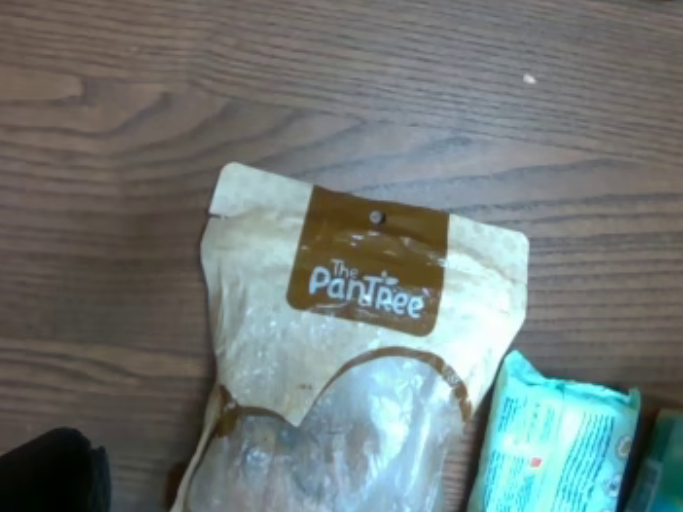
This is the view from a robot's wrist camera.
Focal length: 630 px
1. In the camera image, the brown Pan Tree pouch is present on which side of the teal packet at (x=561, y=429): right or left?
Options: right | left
left
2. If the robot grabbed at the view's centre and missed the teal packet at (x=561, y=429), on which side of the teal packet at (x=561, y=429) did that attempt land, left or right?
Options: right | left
left
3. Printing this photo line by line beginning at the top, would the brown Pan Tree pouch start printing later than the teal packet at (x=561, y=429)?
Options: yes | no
no
